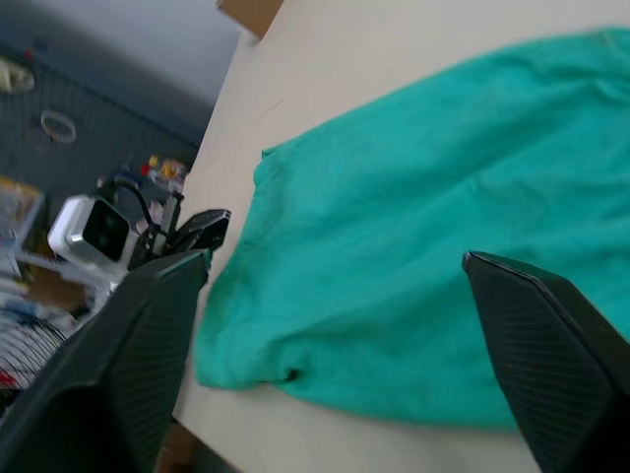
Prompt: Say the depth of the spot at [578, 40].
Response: approximately 0.18 m

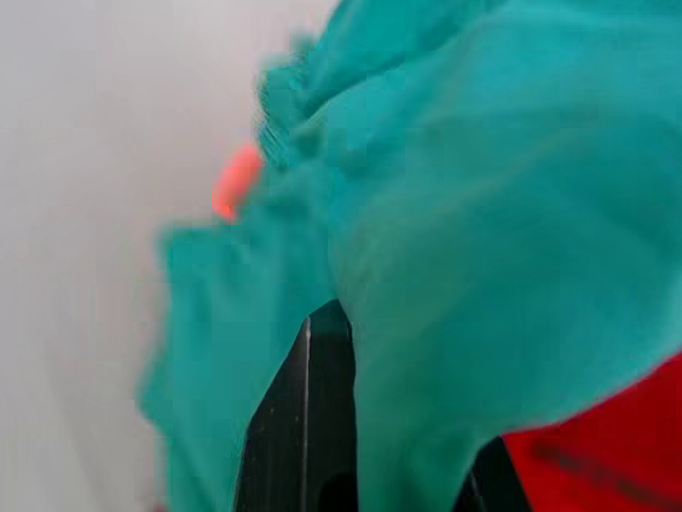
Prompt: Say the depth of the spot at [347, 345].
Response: approximately 0.07 m

